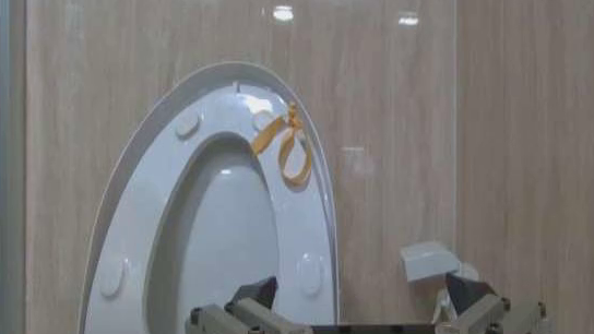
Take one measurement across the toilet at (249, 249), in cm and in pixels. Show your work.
True size ≈ 38.4 cm
Edges: (90, 249), (336, 249)
Apparent size = 336 - 90 = 246 px
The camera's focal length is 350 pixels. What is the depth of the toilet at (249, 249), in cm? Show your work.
Distance = focal length · true size / apparent size = 350 · 38.4 / 246 = 54.6 cm
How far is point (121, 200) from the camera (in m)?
0.560
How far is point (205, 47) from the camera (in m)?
0.864
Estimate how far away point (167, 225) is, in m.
0.565
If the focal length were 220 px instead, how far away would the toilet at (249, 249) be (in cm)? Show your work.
Distance = focal length · true size / apparent size = 220 · 38.4 / 246 = 34.3 cm
